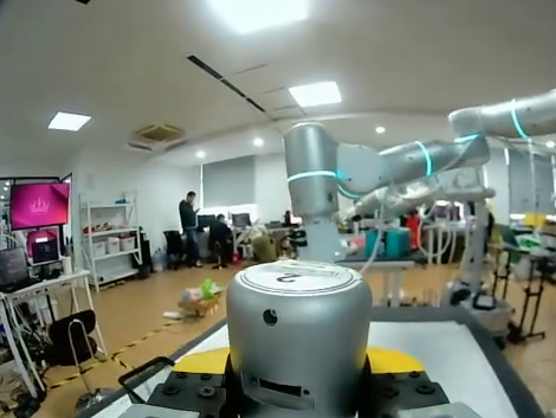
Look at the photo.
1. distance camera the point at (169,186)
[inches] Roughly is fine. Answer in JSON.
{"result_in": 211}
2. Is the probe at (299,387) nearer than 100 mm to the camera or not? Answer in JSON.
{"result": true}
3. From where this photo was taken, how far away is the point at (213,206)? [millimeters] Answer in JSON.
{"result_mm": 5602}
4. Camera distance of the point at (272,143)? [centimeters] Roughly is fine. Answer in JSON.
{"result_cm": 498}
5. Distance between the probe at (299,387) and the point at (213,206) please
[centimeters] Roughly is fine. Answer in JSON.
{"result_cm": 573}
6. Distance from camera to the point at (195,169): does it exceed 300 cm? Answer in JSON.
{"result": true}
